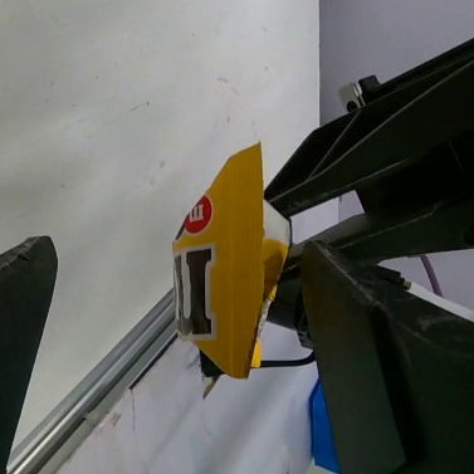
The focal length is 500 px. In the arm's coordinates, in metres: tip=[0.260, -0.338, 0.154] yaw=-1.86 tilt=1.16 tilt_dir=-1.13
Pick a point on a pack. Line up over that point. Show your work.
Pack: at (225, 260)
Going straight down, the gripper lands at: (175, 250)
Offset right in the image ~ 0.004 m
Offset up in the image ~ -0.002 m
Image right, in the arm's axes = (cos(yaw), sin(yaw)) = (cos(-1.86), sin(-1.86)) = (-0.285, -0.958)
Image up, in the arm's axes = (-sin(yaw), cos(yaw)) = (0.958, -0.285)
Move = offset right * image right + offset up * image up = 0.004 * (-0.285, -0.958) + (-0.002) * (0.958, -0.285) = (-0.003, -0.003) m
Target = tip + move = (0.260, -0.338) + (-0.003, -0.003) = (0.257, -0.341) m
Distance to move = sqrt((-0.003)**2 + (-0.003)**2) = 0.004 m
Already lined up (within 0.02 m)? 0.004 < 0.02, so yes
